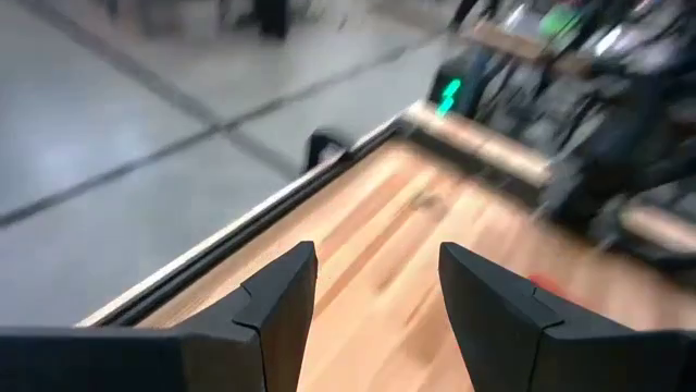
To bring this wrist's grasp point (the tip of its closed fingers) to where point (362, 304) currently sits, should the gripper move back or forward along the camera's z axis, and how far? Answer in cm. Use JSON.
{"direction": "forward", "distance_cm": 33.2}

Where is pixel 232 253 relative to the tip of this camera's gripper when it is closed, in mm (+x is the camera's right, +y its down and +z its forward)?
(-166, 52, 354)

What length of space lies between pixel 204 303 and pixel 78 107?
2.383 metres

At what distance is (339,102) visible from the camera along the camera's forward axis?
271.3 cm

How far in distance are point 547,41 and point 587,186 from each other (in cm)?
126.8

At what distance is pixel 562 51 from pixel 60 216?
2.253 m

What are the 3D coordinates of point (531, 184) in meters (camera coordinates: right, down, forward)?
(0.348, -0.028, 0.674)

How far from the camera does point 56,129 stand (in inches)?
76.55

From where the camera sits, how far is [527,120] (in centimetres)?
253.5

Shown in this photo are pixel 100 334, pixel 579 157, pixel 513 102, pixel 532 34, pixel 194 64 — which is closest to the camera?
pixel 100 334

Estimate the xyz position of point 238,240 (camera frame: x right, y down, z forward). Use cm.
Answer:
(-14.8, 5.4, 46.7)

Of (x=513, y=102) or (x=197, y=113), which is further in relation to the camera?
(x=513, y=102)

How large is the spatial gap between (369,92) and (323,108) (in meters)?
0.532

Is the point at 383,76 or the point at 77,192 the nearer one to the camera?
the point at 77,192

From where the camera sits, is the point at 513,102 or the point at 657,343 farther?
the point at 513,102

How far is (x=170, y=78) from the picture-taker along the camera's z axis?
2.578m

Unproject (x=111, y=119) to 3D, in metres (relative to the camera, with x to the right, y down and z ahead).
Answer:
(-1.435, -0.479, 2.096)

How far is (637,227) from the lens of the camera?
0.618 metres

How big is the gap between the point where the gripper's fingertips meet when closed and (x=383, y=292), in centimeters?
36.7

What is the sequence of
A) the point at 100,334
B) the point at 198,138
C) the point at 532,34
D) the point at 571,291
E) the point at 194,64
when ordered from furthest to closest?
the point at 194,64
the point at 198,138
the point at 532,34
the point at 571,291
the point at 100,334

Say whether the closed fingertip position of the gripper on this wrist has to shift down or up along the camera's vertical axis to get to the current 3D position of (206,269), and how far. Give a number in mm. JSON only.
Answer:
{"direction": "down", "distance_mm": 69}

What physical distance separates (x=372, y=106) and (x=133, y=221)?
1.856 m

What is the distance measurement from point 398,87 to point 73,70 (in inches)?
96.93

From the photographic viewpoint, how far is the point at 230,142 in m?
2.119

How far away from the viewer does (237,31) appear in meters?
3.497

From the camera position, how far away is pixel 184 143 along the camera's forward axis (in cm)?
203.7

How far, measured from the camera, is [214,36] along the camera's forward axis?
3315mm
